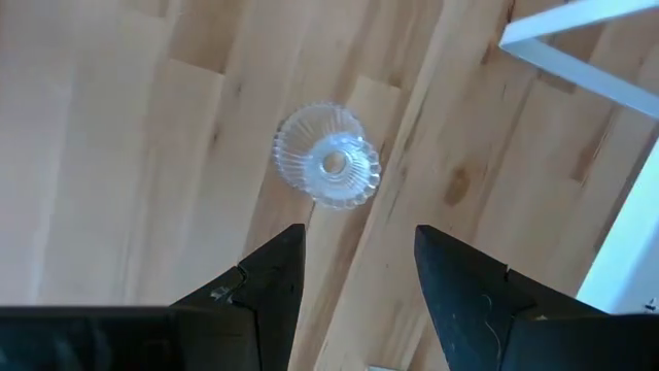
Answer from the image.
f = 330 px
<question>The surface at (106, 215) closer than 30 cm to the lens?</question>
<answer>Yep</answer>
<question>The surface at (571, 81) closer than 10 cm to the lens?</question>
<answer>Nope</answer>
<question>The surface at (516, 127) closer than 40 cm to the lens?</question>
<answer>Yep</answer>
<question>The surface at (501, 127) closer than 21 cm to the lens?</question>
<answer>Nope</answer>
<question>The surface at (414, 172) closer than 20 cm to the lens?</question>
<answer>Nope</answer>
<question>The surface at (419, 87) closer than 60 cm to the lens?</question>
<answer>Yep</answer>
